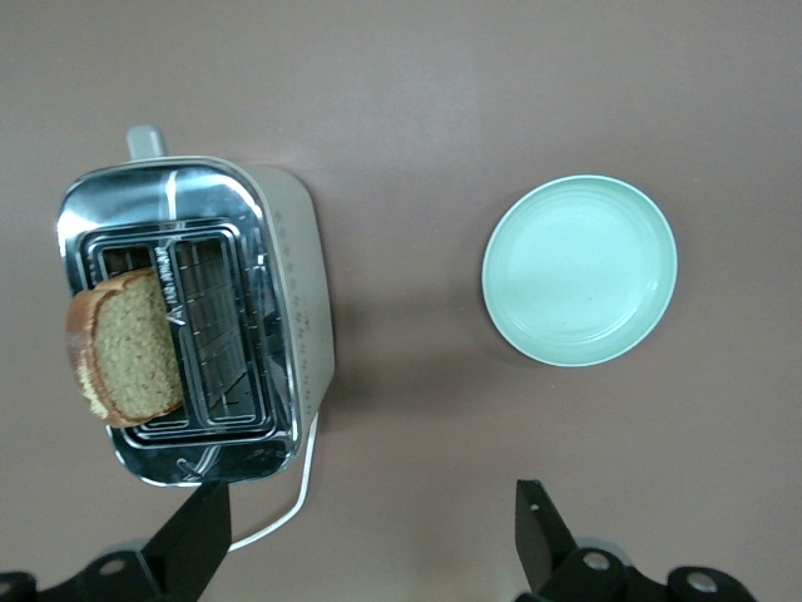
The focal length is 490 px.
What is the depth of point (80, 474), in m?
0.58
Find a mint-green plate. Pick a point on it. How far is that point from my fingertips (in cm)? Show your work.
Where the fingertips would meet: pixel (374, 490), depth: about 16.4 cm
Mint-green plate: pixel (578, 270), depth: about 51.4 cm
Forward = object depth - fingertip depth = 51.4 - 16.4 = 35.0 cm
Right of the fingertips: about 19.4 cm
Down from the fingertips: about -10.1 cm
Distance = sqrt(forward^2 + right^2 + down^2) = sqrt(35.0^2 + 19.4^2 + (-10.1)^2) = 41.3 cm
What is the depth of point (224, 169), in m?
0.33
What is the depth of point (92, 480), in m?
0.58
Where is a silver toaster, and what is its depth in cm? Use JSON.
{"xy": [293, 289], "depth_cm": 37.7}
